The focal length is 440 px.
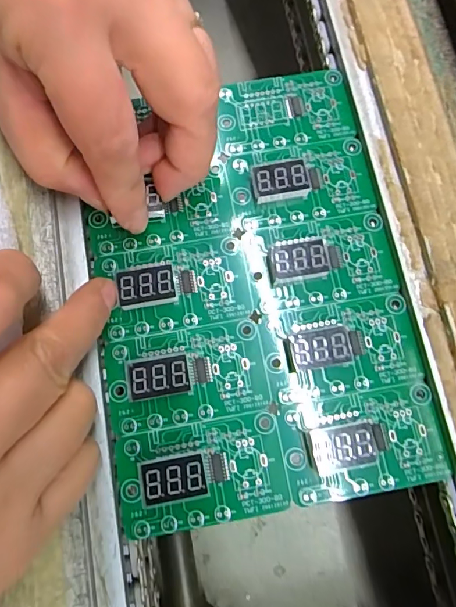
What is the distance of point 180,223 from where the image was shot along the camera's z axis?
0.611ft

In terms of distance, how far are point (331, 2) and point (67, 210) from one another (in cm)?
16.1

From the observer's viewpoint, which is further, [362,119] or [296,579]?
[296,579]

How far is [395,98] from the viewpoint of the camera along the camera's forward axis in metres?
0.190

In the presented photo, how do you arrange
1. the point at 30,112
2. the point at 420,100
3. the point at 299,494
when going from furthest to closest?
the point at 420,100 → the point at 299,494 → the point at 30,112

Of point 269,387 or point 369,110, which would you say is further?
point 369,110

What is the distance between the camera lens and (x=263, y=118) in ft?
0.652

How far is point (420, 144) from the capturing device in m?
0.186

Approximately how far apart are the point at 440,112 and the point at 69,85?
15.3 cm

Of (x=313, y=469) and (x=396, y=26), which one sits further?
(x=396, y=26)

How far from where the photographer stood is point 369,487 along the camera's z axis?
16.6cm

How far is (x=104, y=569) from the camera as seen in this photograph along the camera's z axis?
0.501 ft

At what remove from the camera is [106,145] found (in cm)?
13.3

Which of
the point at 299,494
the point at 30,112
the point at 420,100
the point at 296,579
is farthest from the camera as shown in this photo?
the point at 296,579

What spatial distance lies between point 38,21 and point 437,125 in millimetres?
158

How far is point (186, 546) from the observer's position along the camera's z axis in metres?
0.226

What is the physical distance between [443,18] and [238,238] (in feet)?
0.453

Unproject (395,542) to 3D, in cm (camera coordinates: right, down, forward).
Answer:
(9.4, 13.5, 25.1)

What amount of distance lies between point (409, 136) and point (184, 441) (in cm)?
15.7

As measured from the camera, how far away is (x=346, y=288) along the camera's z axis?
0.183 metres

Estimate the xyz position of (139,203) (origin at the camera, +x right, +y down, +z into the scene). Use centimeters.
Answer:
(-3.3, -3.8, 16.2)

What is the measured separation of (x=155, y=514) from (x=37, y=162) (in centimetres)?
13.4

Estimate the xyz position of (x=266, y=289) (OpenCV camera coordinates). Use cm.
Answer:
(1.6, -0.6, 18.1)
